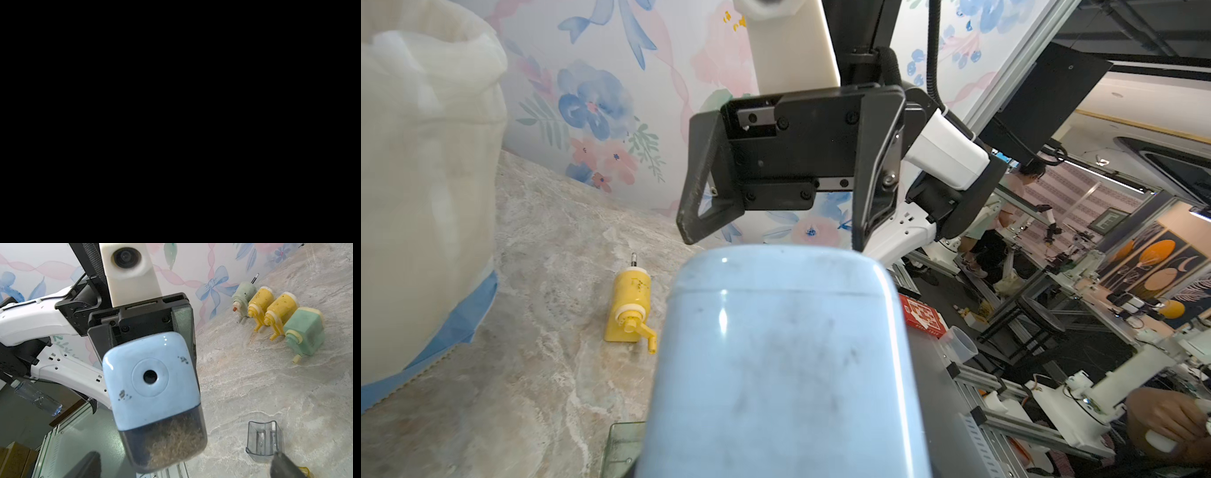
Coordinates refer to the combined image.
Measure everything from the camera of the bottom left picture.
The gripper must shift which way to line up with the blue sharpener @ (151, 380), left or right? Confirmed: left.
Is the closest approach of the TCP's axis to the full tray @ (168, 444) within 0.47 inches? No.
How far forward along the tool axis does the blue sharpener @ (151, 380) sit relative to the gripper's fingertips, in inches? 1.6 inches or so.
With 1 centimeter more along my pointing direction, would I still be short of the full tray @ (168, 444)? Yes.
